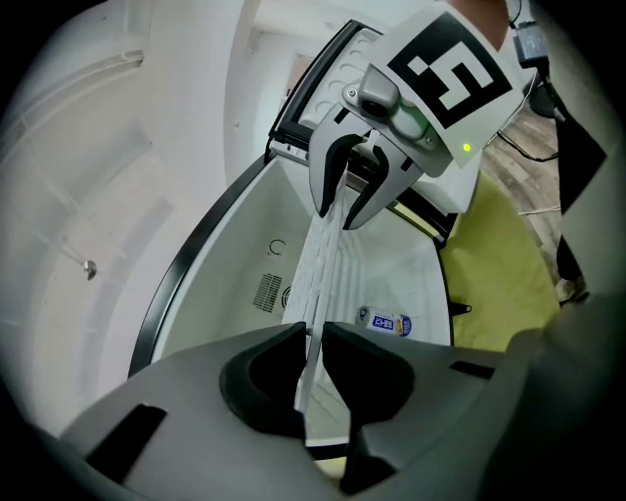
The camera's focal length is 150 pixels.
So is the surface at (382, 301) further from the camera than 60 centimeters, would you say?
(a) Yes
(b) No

b

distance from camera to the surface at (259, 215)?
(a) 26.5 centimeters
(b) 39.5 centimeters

a

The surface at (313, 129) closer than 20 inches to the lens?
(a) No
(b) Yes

b

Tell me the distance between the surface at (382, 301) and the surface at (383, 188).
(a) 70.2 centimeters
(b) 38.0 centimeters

b

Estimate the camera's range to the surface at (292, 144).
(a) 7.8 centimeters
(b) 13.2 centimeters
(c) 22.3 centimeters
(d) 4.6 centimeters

c

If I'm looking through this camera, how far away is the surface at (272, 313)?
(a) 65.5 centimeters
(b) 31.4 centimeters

b

